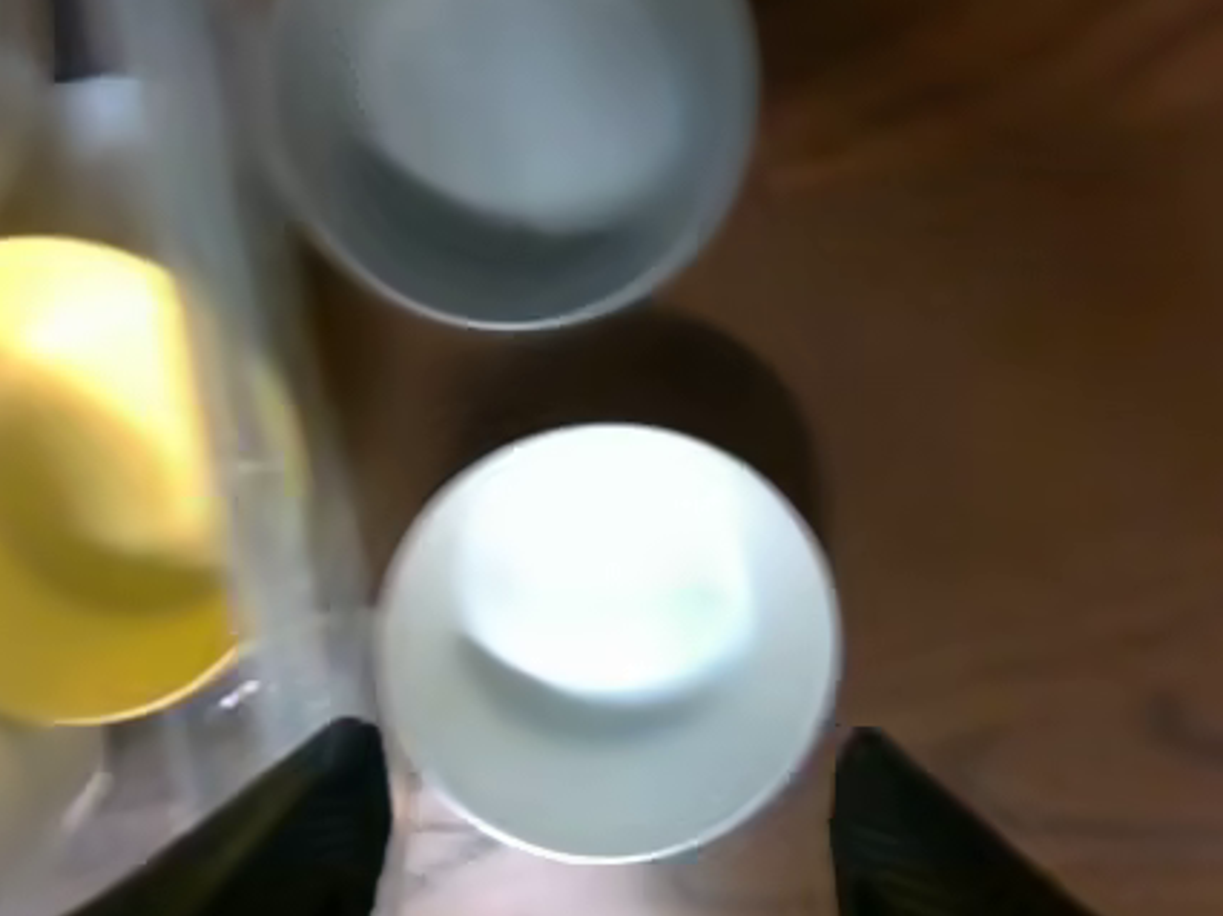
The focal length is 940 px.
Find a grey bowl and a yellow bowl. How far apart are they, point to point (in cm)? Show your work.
Grey bowl: at (512, 208), depth ≈ 27.3 cm
Yellow bowl: at (4, 463), depth ≈ 26.0 cm
Offset across the image ≈ 16.0 cm
Depth offset = 27.3 − 26.0 = 1.3 cm
Total distance = √(offset across the image² + depth offset²) = √(16.0² + 1.3²) = 16.1 cm
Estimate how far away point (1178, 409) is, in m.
0.289
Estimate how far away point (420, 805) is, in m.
0.297
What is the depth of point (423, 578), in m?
0.271
